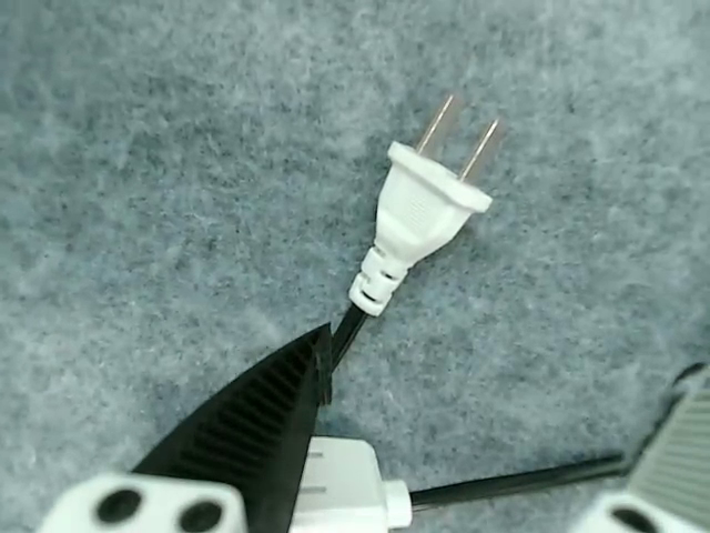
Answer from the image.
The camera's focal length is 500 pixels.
<question>Need the farther of the spot at (470, 513) and the white connector at pixel (345, 493) from the camera.</question>
<answer>the spot at (470, 513)</answer>
<question>What is the direct line distance between the spot at (641, 301) and the two-prong plug at pixel (422, 217)?</question>
<answer>6.3 centimeters</answer>
<question>At what distance from the camera does the two-prong plug at pixel (422, 217) appear?</question>
<answer>11.0 centimeters</answer>
<question>Please tell me the depth of the spot at (607, 84) as seen from the camera.</question>
<answer>11.5 centimeters</answer>
<question>How far is the spot at (259, 402) from me, looking through this camera?</question>
<answer>9.9 centimeters</answer>
<question>Compared with the spot at (176, 414), is the spot at (665, 89) closer to the camera? Write 1 for yes and 0 for no.</question>
<answer>1</answer>
<question>What's the camera depth reading for the spot at (641, 301)?</question>
<answer>12.7 centimeters</answer>
<question>From where this photo was taken, how far away is the spot at (266, 227)?</question>
<answer>12.5 centimeters</answer>
